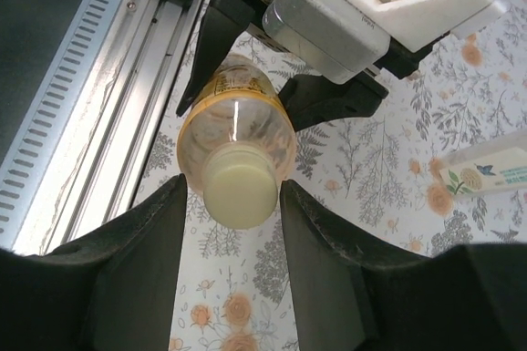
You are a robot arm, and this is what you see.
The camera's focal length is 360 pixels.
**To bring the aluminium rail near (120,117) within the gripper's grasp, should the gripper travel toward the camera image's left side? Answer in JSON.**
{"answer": "yes"}

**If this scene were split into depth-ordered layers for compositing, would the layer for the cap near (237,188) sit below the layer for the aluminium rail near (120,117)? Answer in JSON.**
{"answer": "no"}

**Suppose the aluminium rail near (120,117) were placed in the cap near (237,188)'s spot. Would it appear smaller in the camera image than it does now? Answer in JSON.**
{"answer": "no"}

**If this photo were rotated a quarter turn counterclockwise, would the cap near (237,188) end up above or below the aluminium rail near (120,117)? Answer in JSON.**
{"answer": "above"}

